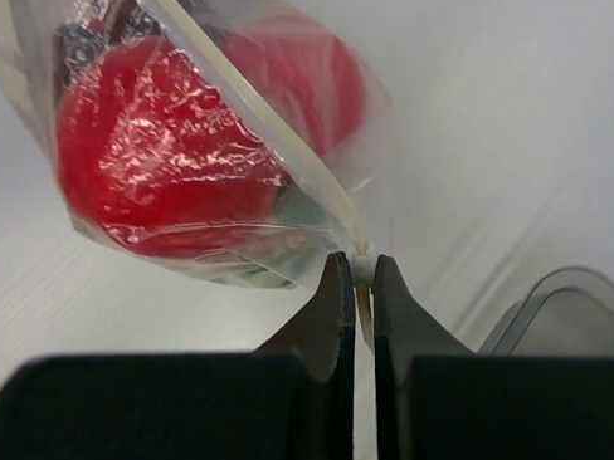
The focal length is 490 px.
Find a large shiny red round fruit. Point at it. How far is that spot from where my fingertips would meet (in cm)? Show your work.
Where the fingertips would meet: pixel (365, 267), depth ≈ 14.9 cm
Large shiny red round fruit: pixel (162, 169), depth ≈ 15.1 cm
Forward = object depth - fingertip depth = 15.1 - 14.9 = 0.2 cm
Right of the fingertips ≈ -6.2 cm
Down from the fingertips ≈ -3.0 cm
Straight-line distance = sqrt(forward^2 + right^2 + down^2) = sqrt(0.2^2 + (-6.2)^2 + (-3.0)^2) = 6.9 cm
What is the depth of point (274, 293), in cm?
38.7
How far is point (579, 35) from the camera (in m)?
0.48
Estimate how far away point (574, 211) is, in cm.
44.5
